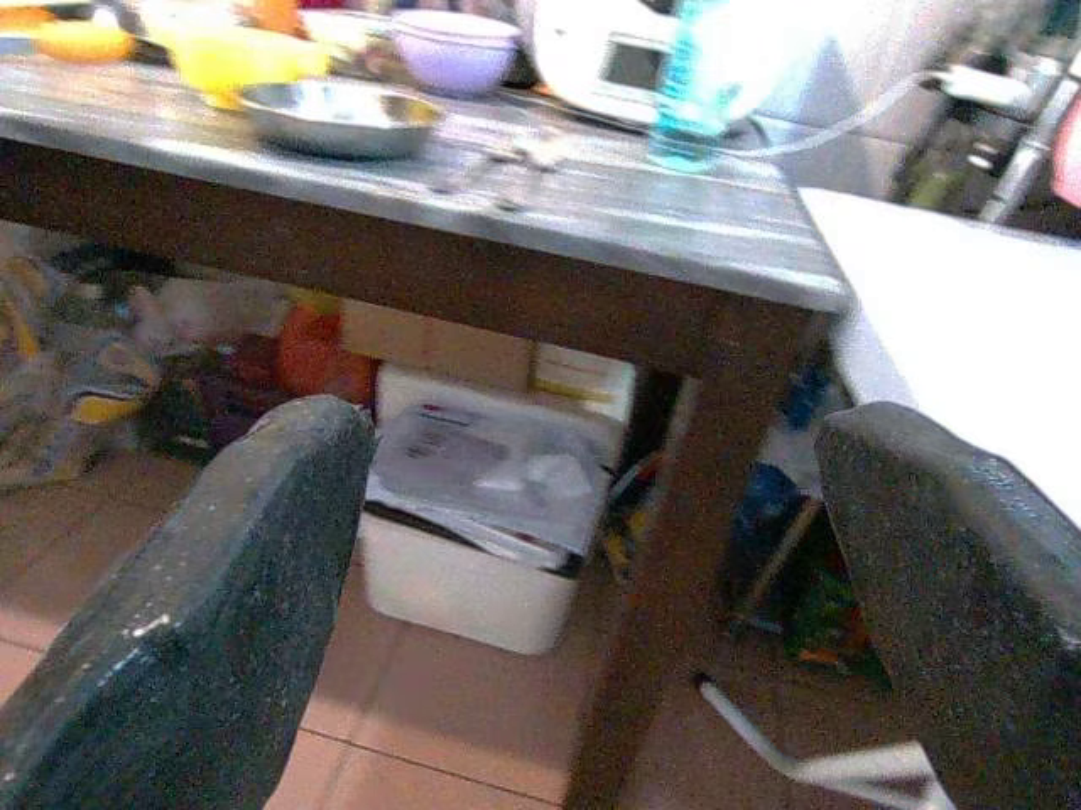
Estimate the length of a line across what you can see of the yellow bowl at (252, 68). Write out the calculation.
True size ≈ 12.9 cm
Edges: (176, 68), (328, 68)
Size in the image = 328 - 176 = 152 px
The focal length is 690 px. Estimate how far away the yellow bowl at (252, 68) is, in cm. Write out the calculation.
Depth = focal length * true size / size in the image = 690 * 12.9 / 152 = 58.6 cm
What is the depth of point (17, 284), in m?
1.029
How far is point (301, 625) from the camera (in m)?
0.075
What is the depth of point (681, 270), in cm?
43.8
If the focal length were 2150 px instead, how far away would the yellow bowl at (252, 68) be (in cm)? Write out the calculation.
Depth = focal length * true size / size in the image = 2150 * 12.9 / 152 = 182.5 cm
